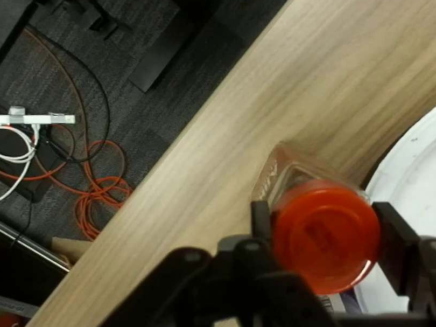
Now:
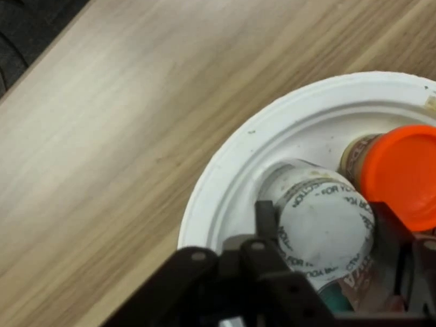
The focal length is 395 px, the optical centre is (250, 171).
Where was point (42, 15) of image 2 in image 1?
[111, 36]
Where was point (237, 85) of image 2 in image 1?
[394, 89]
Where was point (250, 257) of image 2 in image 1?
on the gripper
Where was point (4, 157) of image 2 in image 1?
[194, 168]
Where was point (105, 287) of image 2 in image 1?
hidden
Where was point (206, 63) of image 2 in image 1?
[367, 72]
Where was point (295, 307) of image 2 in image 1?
on the gripper
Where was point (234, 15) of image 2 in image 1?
[391, 27]
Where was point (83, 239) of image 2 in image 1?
hidden
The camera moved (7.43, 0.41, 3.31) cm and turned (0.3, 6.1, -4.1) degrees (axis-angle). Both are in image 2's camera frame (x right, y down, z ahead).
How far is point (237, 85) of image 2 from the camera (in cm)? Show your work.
In image 1: (394, 89)
Lens distortion: small
Without the rotation = (394, 89) rotated by (-0.3, -6.1, 4.1) degrees = (353, 102)
Shift in x = 353 - 237 = 116 px
Pixels from centre = 353 - 250 = 103 px
Depth = (focal length · move right - pixels from centre · move ahead) / shift = (395 · 7.43 - 103 · 3.31) / 116 = (2934.85 - 340.93) / 116 = 2593.92 / 116 = 22.4 cm
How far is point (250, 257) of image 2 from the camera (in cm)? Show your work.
In image 1: it moves with the camera, so can't triangulate
Depth ≈ 11.9 cm
